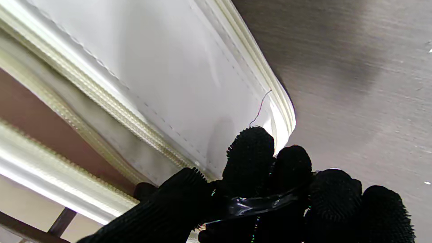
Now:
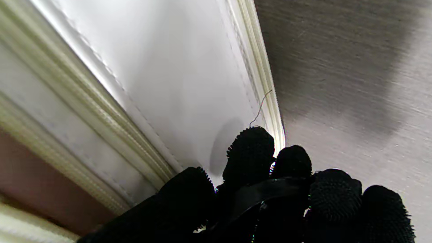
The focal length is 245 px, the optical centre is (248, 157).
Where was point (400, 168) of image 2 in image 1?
[365, 122]
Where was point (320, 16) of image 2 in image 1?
out of view
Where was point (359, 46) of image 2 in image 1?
[310, 10]
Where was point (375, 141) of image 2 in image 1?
[339, 99]
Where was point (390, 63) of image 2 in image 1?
[337, 23]
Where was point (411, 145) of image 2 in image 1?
[369, 98]
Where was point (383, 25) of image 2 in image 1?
out of view
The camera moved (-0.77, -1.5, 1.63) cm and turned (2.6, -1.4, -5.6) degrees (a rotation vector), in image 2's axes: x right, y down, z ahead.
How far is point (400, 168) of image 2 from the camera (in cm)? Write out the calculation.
Same point in image 1: (365, 122)
Lens distortion: small
Without the rotation = (365, 122) rotated by (-2.6, 1.4, 5.6) degrees = (374, 145)
Disparity in x = 374 - 400 = -26 px
Pixels from centre = 374 - 248 = 126 px
Depth = (focal length * move right - pixels from centre * move ahead) / disparity = (245 * (-0.77) - 126 * 1.63) / (-26) = (-188.65 - 205.38) / (-26) = -394.03 / (-26) = 15.2 cm
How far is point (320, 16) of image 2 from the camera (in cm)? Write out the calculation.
Same point in image 1: out of view, so can't triangulate
Depth: about 9.9 cm
